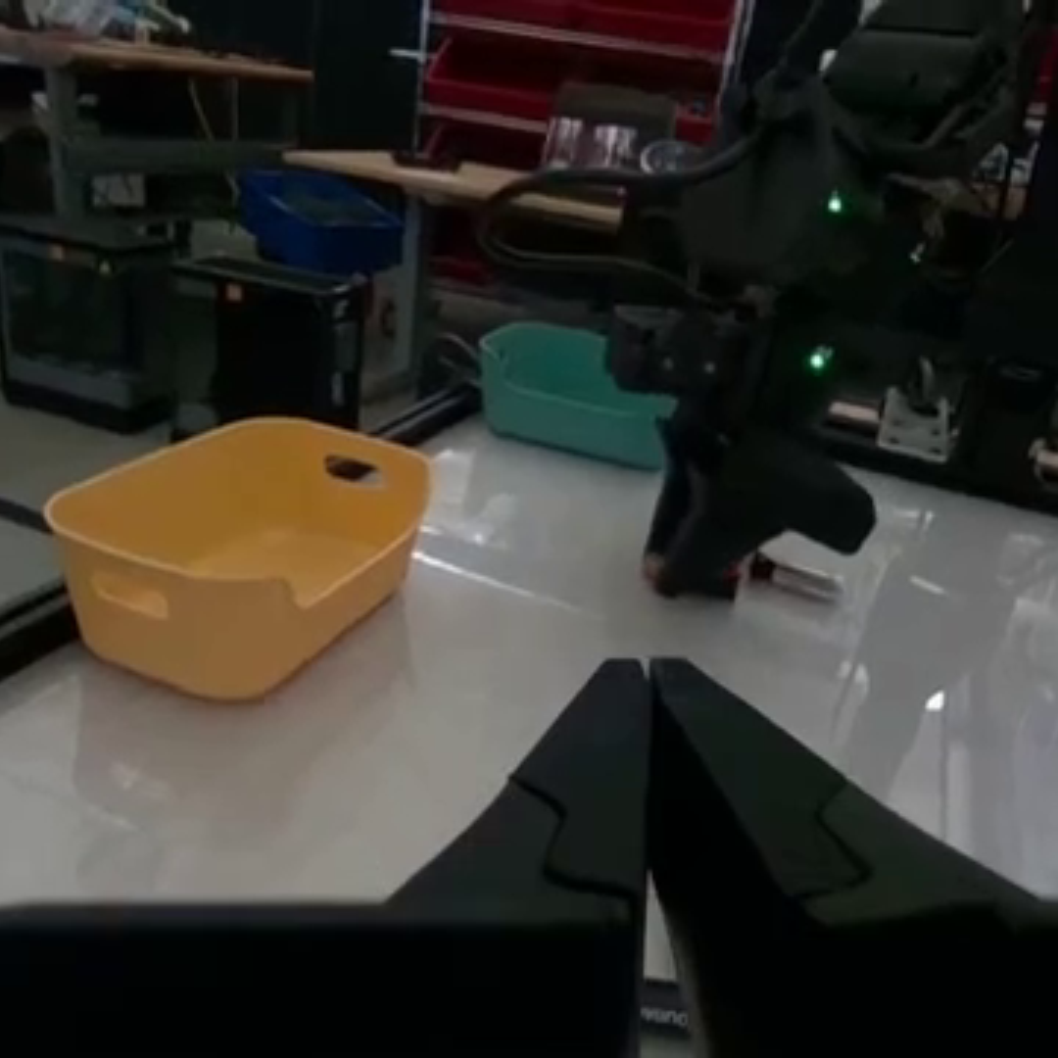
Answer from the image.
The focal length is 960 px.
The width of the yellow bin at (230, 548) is sixteen centimetres.
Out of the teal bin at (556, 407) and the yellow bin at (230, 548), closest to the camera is the yellow bin.
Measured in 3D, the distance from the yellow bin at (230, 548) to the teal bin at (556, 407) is twenty-five centimetres.
